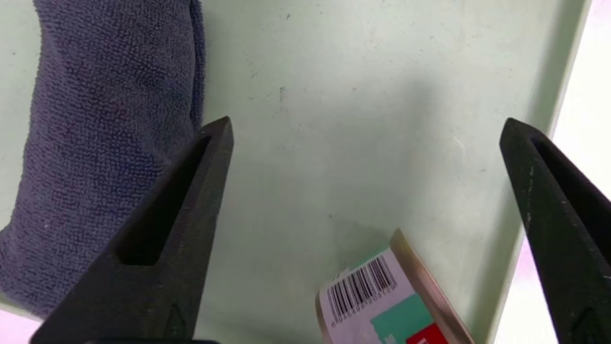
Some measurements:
> Depth to pixel (x=509, y=329), please. Answer in centimeters. Answer in JSON.
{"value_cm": 18.3}
> Depth to pixel (x=581, y=341), please. Answer in centimeters. Answer in JSON.
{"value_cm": 8.2}
> Depth to pixel (x=499, y=174), please. Answer in centimeters. Answer in JSON.
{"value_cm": 18.5}
> Depth to pixel (x=331, y=224), please. Answer in centimeters. Answer in JSON.
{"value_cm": 18.7}
